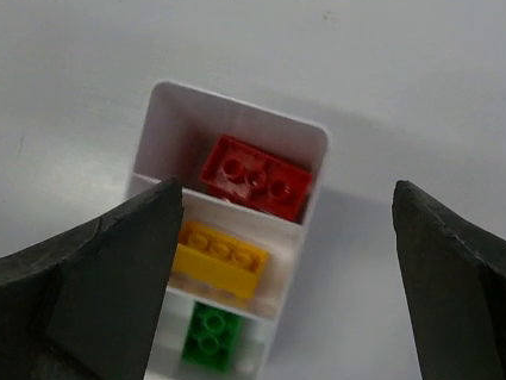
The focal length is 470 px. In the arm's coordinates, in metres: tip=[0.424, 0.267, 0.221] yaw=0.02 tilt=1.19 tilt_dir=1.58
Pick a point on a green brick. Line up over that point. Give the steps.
Green brick: at (214, 329)
Where the gripper would land: (292, 243)
Offset right in the picture ≈ -0.049 m
Offset up in the picture ≈ -0.056 m
Picture right, in the arm's axes = (cos(yaw), sin(yaw)) = (cos(0.02), sin(0.02)) = (1.000, 0.020)
Picture up, in the arm's axes = (-sin(yaw), cos(yaw)) = (-0.020, 1.000)
Move = offset right × picture right + offset up × picture up = -0.049 × (1.000, 0.020) + (-0.056) × (-0.020, 1.000) = (-0.048, -0.057) m
Goal = tip + move = (0.424, 0.267) + (-0.048, -0.057) = (0.376, 0.210) m
Length of the move = √((-0.048)² + (-0.057)²) = 0.075 m
Lined up to begin with (within 0.02 m)? 0.075 ≥ 0.02, so no
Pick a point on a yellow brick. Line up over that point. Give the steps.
Yellow brick: at (217, 260)
Where the gripper would land: (292, 243)
Offset right in the picture ≈ -0.047 m
Offset up in the picture ≈ -0.014 m
Picture right, in the arm's axes = (cos(yaw), sin(yaw)) = (cos(0.02), sin(0.02)) = (1.000, 0.020)
Picture up, in the arm's axes = (-sin(yaw), cos(yaw)) = (-0.020, 1.000)
Move = offset right × picture right + offset up × picture up = -0.047 × (1.000, 0.020) + (-0.014) × (-0.020, 1.000) = (-0.047, -0.015) m
Goal = tip + move = (0.424, 0.267) + (-0.047, -0.015) = (0.377, 0.252) m
Length of the move = √((-0.047)² + (-0.015)²) = 0.049 m
Lined up to begin with (within 0.02 m)? 0.049 ≥ 0.02, so no
